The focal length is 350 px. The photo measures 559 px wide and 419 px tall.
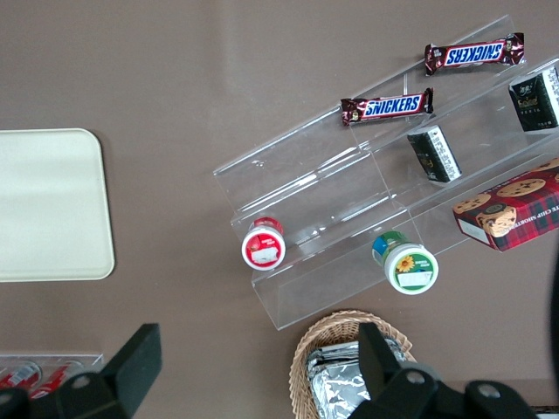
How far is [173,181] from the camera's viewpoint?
1.866 feet

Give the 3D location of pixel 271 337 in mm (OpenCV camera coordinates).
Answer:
(-24, 234, 620)

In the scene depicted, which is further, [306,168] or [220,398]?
[220,398]

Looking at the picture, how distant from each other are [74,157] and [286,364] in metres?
0.505

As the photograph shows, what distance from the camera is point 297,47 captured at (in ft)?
1.745

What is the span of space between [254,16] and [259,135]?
17.6 centimetres

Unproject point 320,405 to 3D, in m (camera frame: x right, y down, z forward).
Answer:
(0.053, 0.301, 0.527)

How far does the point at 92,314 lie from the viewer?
0.620 m

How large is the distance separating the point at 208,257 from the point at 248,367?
0.721ft

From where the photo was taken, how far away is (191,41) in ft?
1.742

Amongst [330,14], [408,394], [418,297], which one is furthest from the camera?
[418,297]

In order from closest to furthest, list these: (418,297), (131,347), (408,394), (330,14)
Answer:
(408,394) → (131,347) → (330,14) → (418,297)

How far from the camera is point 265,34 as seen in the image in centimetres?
52.8

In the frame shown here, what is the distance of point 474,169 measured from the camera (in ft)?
1.820

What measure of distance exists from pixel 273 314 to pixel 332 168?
245 millimetres

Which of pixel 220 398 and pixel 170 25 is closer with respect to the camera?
pixel 170 25

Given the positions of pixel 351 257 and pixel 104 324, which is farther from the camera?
pixel 104 324

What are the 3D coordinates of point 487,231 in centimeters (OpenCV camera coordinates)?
(21.2, 2.6, 36.4)

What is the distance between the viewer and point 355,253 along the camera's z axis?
20.51 inches

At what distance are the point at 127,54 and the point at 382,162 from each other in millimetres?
431

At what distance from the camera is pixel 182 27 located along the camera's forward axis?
1.730 feet

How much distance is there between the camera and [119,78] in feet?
1.776

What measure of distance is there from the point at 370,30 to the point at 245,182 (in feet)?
0.991
